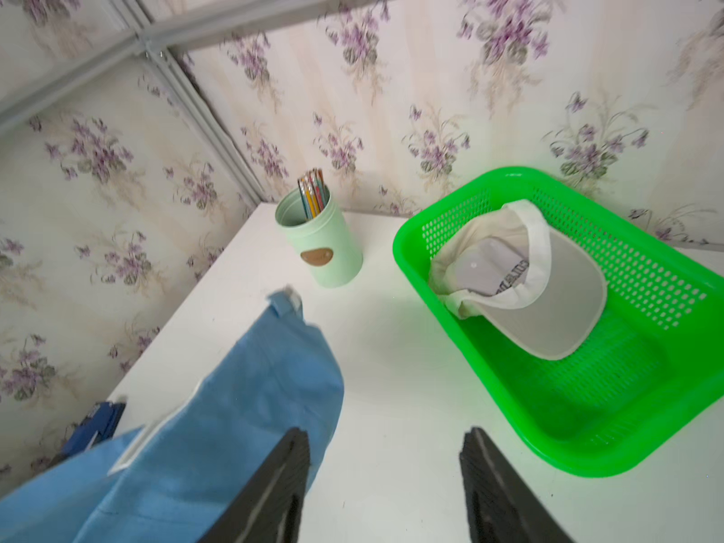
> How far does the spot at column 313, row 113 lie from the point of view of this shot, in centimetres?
60.7 cm
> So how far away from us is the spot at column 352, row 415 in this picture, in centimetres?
44.4 cm
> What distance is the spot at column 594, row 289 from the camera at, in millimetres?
404 mm
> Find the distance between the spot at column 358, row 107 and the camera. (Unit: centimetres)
55.1 cm
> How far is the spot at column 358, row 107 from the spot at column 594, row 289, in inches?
18.5 in
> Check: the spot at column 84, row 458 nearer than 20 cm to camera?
No
